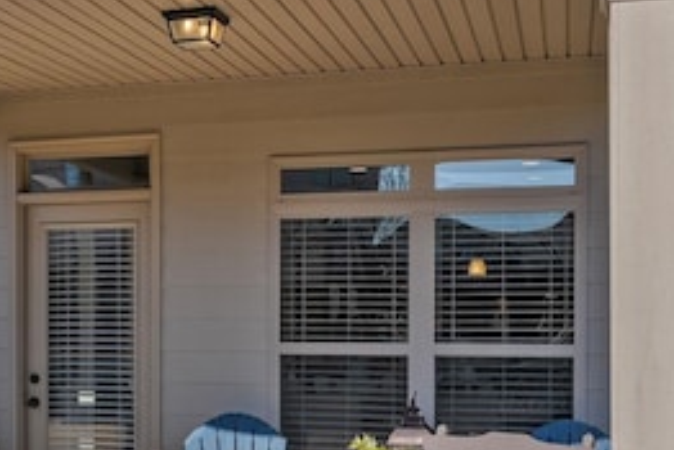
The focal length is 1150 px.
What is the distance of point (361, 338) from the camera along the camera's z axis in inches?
231

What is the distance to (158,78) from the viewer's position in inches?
229

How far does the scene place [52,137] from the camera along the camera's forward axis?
239 inches

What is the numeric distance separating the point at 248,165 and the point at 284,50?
845 mm

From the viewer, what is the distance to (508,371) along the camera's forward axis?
5.70m

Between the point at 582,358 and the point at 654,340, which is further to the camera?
the point at 582,358

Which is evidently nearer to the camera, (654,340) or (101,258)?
(654,340)

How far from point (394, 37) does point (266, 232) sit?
4.37ft

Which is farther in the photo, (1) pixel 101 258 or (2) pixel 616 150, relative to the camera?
(1) pixel 101 258

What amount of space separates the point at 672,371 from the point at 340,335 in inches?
118

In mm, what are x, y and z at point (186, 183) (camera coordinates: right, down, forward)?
(-787, -217, 5979)

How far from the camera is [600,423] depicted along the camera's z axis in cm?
554

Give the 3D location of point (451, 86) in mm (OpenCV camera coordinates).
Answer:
(538, -668, 5789)

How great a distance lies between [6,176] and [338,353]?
204 centimetres

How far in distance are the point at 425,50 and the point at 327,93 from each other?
698 mm

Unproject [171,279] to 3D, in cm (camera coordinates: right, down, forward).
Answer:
(-87, 28, 596)

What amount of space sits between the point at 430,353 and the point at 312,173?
109 centimetres

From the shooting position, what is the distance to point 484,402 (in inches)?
225

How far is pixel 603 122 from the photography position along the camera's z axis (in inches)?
224

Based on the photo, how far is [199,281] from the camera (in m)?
5.94

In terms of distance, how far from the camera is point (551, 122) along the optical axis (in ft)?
18.7
